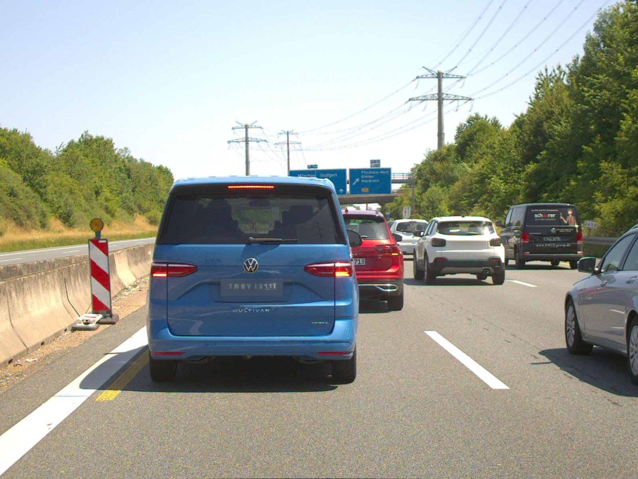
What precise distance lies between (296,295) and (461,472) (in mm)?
3801

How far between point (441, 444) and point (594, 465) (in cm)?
113

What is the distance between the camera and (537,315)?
826 inches

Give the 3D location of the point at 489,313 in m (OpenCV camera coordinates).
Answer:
(2.62, 1.13, 21.05)

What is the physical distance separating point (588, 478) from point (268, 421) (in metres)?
2.98

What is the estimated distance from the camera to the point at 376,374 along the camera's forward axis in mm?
13098

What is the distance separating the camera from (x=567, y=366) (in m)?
13.8

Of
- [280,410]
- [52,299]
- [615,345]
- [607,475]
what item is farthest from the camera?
[52,299]

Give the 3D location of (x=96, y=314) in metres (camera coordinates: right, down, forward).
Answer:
(-3.12, 1.04, 19.15)

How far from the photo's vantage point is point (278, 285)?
11649 mm

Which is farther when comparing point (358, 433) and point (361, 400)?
point (361, 400)

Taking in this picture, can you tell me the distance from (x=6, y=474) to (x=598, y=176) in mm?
71416

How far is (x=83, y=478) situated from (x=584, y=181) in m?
72.8

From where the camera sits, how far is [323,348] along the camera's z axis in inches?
457

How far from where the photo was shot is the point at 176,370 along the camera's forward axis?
11918 mm

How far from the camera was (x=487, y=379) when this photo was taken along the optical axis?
12846 millimetres

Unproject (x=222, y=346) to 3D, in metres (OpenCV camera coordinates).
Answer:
(-0.82, 0.90, 11.58)

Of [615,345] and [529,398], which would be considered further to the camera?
[615,345]

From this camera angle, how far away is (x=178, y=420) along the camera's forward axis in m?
10.1

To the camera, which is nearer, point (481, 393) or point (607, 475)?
point (607, 475)

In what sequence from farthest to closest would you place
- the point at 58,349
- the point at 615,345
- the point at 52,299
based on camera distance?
1. the point at 52,299
2. the point at 58,349
3. the point at 615,345

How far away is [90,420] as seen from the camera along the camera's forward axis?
10.2 meters

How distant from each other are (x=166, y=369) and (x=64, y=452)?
333cm
